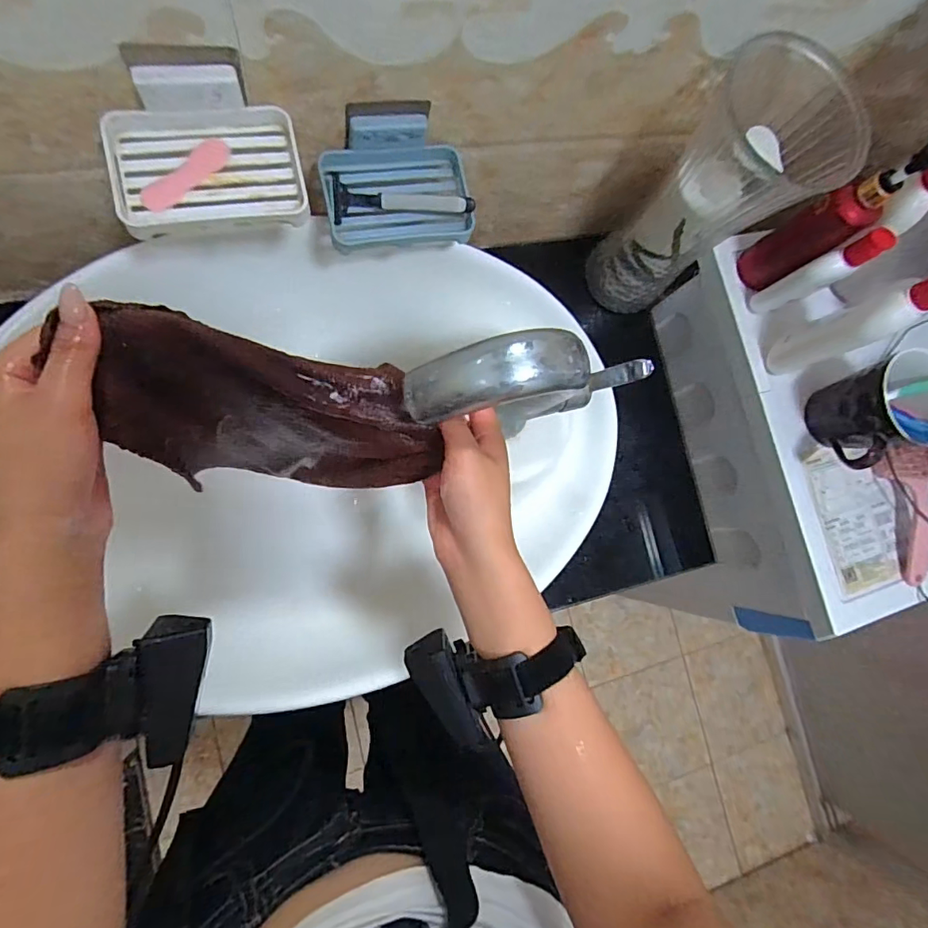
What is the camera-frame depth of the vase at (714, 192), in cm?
56.2
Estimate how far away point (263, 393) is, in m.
0.34
